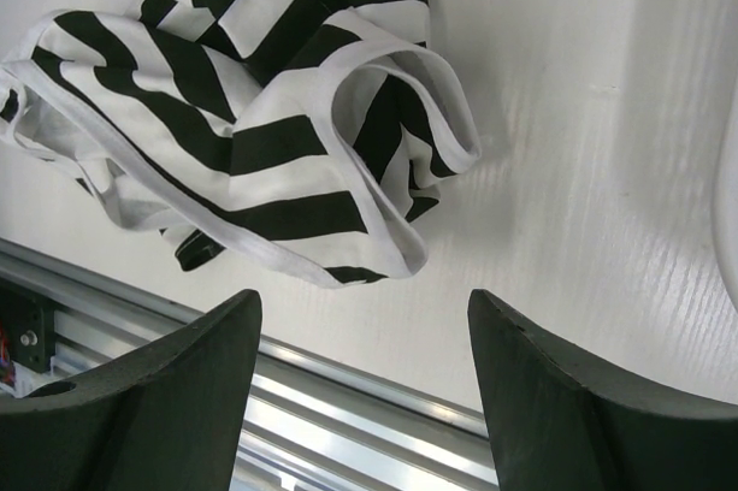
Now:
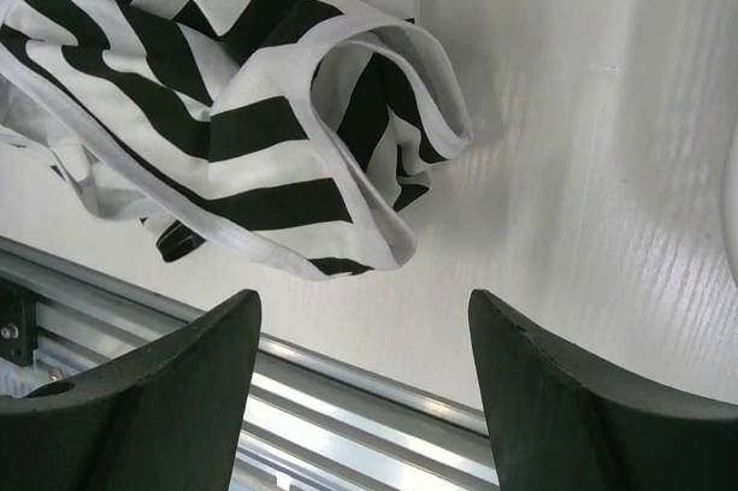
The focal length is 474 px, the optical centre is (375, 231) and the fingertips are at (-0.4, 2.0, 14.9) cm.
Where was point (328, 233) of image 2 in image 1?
[344, 243]
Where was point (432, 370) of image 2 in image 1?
[441, 375]
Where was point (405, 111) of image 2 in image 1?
[417, 128]
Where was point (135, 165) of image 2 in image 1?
[159, 178]
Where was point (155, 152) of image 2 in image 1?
[179, 166]
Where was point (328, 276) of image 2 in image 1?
[342, 284]
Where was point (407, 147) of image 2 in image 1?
[419, 162]
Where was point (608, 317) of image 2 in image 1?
[611, 323]
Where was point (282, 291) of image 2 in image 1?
[296, 299]
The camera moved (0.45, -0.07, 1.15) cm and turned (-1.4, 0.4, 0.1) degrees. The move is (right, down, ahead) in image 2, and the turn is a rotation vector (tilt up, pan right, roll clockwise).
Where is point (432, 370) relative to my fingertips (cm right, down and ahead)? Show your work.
In image 1: (441, 375)
Lens distortion: small
Corrected for the turn = (441, 375) rotated by (1.4, -0.4, -0.1) degrees = (437, 362)
Parallax in y = 362 − 370 = -8 px, too small to triangulate
Depth by eye ≈ 25.6 cm
Right of the camera = (x − centre x) × depth / focal length = (432 − 375) × 25.6 / 474 = 3.1 cm
Down from the camera = (y − centre y) × depth / focal length = (370 − 231) × 25.6 / 474 = 7.5 cm
From the fingertips = (right, down, depth) − fingertips = (3.1, 7.5, 25.6) − (-0.4, 2.0, 14.9) = (3.5, 5.5, 10.7) cm
Between the fingers? no
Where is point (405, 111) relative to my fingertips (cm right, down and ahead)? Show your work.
In image 1: (417, 128)
Lens distortion: small
Corrected for the turn = (417, 128) rotated by (1.4, -0.4, -0.1) degrees = (414, 116)
Parallax in x = 414 − 405 = 9 px, too small to triangulate
Depth by eye ≈ 19.5 cm
Right of the camera = (x − centre x) × depth / focal length = (405 − 375) × 19.5 / 474 = 1.2 cm
Down from the camera = (y − centre y) × depth / focal length = (111 − 231) × 19.5 / 474 = -4.9 cm
From the fingertips = (right, down, depth) − fingertips = (1.2, -4.9, 19.5) − (-0.4, 2.0, 14.9) = (1.6, -6.9, 4.6) cm
Between the fingers? no
